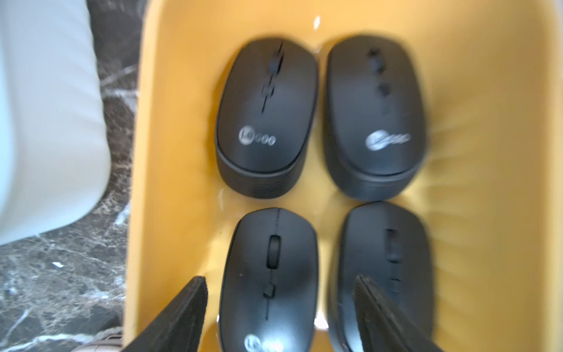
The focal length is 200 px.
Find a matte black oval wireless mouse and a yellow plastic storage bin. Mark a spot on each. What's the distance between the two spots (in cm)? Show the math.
Matte black oval wireless mouse: pixel (374, 123), depth ≈ 11.0 cm
Yellow plastic storage bin: pixel (483, 193), depth ≈ 9.3 cm
Gap in the image plane ≈ 5.6 cm
Depth gap = 11.0 − 9.3 = 1.7 cm
Total distance = √(gap in the image plane² + depth gap²) = √(5.6² + 1.7²) = 5.9 cm
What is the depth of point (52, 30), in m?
0.116
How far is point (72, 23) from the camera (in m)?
0.127
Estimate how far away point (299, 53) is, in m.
0.121
